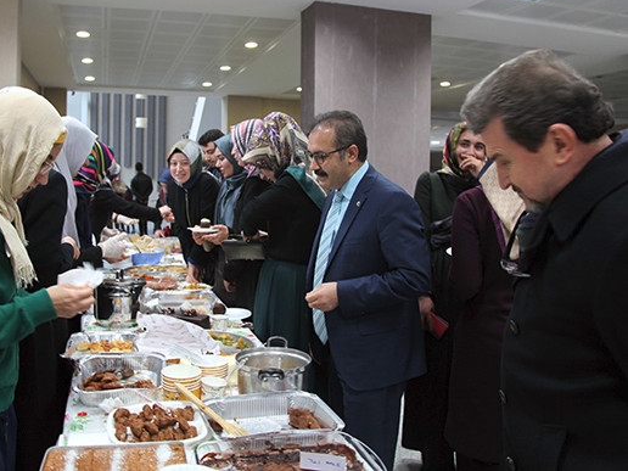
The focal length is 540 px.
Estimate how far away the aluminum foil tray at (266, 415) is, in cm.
148.8
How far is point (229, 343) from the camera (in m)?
2.15
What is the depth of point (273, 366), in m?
1.62
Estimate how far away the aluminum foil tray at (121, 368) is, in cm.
177.3
